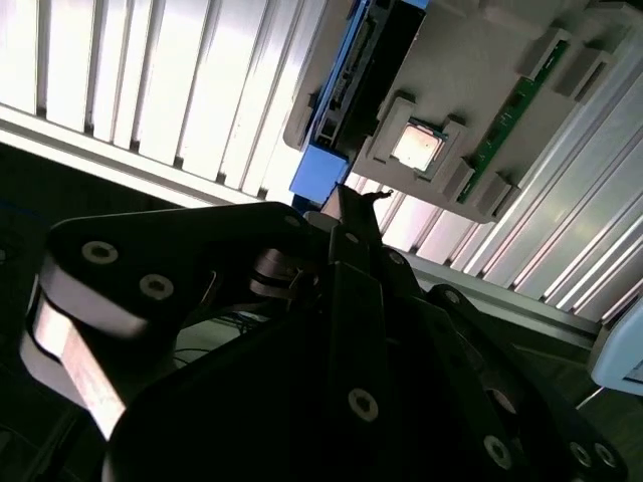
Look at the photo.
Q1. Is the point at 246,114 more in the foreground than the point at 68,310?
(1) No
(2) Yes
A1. (1) No

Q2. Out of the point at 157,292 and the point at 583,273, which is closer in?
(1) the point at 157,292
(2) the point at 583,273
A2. (1) the point at 157,292

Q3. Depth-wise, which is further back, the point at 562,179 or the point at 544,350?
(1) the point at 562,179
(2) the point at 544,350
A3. (2) the point at 544,350

